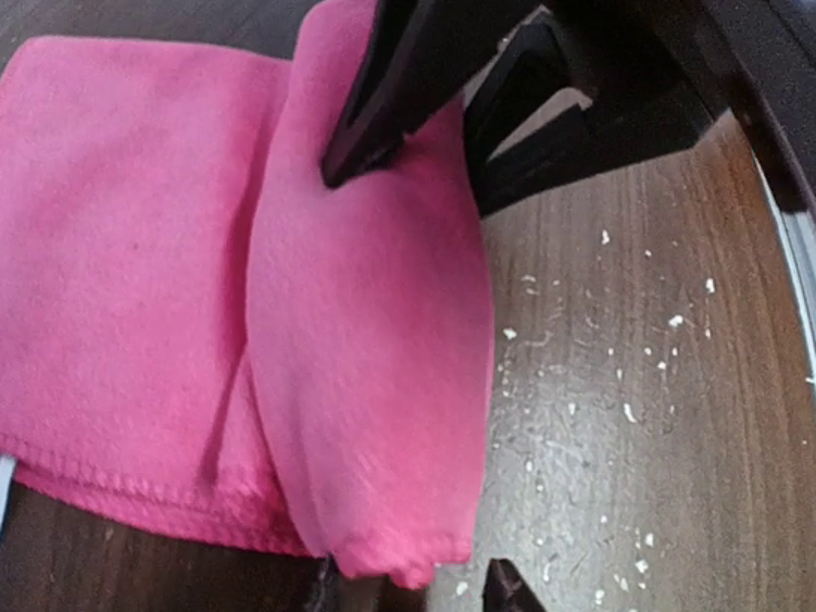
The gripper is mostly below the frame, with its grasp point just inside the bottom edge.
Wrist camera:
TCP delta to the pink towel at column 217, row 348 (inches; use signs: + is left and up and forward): (1.9, 1.3, 1.6)
